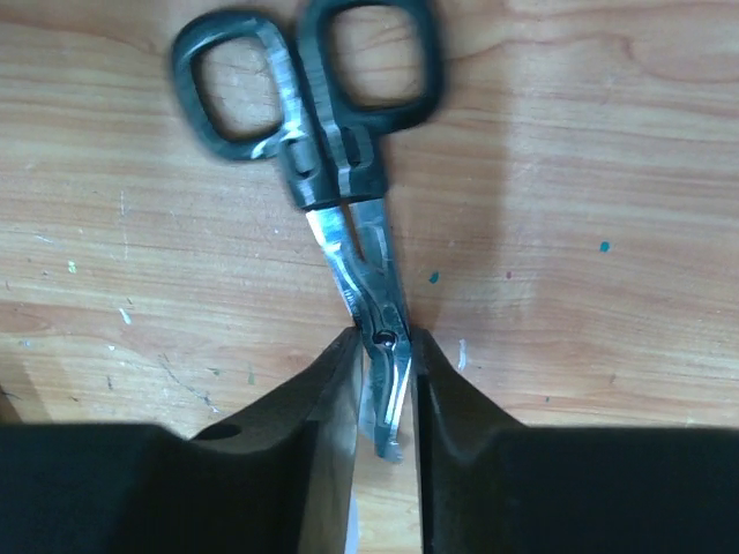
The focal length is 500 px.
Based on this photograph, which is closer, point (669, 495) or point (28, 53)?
point (669, 495)

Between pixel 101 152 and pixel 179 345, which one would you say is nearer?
pixel 101 152

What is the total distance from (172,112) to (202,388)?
93mm

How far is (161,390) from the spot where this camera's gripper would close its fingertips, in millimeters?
84

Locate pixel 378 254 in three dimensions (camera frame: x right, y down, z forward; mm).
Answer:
(3, -6, 134)

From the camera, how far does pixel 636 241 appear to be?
0.12 metres

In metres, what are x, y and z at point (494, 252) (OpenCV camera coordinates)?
(0.034, -0.007, 0.131)

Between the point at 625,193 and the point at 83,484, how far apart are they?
122 millimetres

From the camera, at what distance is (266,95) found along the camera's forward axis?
117 mm

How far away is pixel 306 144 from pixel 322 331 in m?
0.06

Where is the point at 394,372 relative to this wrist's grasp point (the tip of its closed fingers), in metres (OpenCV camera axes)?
(0.002, 0.011, 0.004)

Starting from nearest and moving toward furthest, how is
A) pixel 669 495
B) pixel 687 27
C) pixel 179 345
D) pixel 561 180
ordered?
pixel 669 495
pixel 687 27
pixel 561 180
pixel 179 345

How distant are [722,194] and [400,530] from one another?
0.17 m

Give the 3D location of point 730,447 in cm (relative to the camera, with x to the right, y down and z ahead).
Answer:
(2.4, 1.1, 3.1)

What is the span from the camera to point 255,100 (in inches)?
4.67

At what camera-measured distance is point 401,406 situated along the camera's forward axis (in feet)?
0.53

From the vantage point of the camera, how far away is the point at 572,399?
0.15 meters

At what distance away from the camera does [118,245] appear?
146 millimetres

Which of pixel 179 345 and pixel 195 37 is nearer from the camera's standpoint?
pixel 195 37

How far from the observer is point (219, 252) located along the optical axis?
0.14 meters

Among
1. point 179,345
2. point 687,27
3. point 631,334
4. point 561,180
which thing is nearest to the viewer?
point 687,27

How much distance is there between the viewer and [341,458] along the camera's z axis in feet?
0.32

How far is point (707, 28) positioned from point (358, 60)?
7.4cm

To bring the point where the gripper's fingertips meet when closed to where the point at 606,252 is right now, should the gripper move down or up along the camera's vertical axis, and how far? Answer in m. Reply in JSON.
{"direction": "up", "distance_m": 0.025}

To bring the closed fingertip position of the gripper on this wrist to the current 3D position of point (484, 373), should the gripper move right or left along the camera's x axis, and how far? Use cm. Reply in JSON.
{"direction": "right", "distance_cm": 3.1}

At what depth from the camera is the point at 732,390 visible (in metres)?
0.14

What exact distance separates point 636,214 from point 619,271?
17 mm
